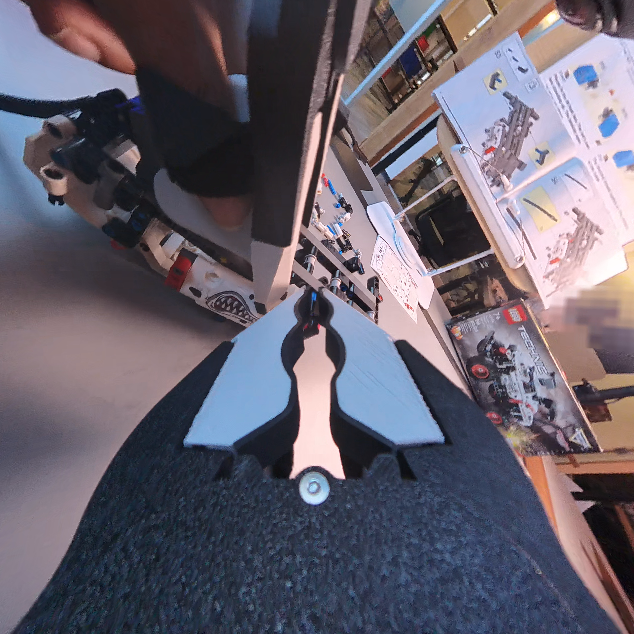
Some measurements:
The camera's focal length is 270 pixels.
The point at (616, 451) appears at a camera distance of 3.52 metres.
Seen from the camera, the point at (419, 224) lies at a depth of 2.32 metres.
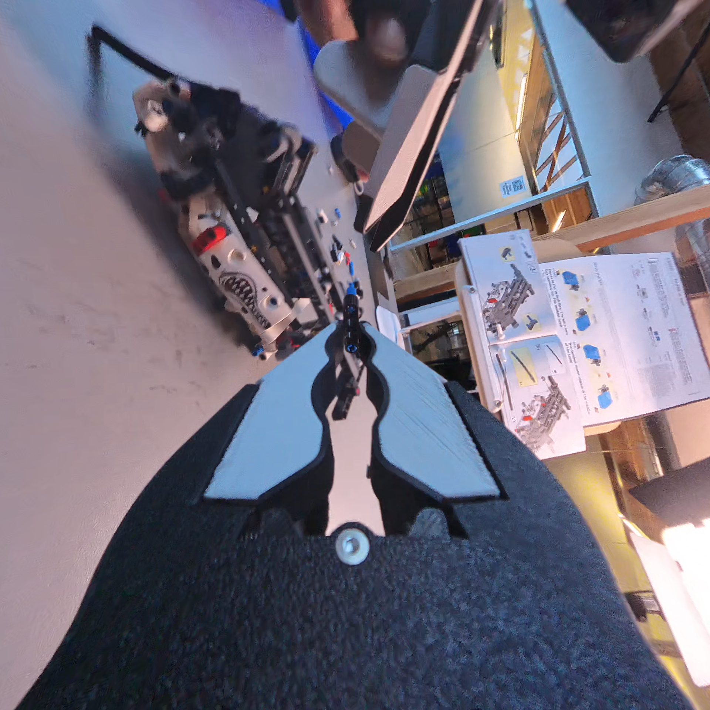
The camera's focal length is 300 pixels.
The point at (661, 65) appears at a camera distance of 3.24 metres.
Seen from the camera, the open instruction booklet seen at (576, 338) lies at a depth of 0.50 metres.
